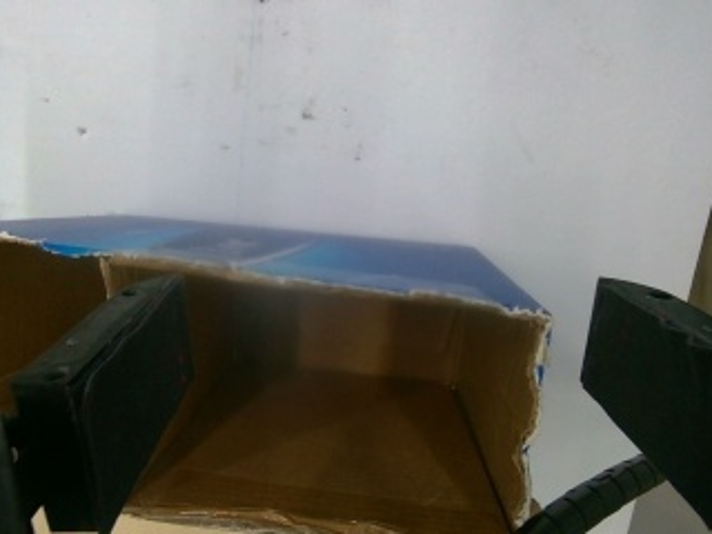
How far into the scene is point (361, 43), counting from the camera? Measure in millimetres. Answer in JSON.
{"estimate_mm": 301}

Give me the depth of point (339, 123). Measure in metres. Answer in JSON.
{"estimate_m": 0.309}

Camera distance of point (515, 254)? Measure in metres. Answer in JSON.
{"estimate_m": 0.315}

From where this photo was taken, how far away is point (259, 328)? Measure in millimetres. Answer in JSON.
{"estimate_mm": 331}

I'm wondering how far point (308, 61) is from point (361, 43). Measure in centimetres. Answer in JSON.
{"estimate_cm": 3.5}

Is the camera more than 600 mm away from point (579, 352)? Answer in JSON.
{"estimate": false}

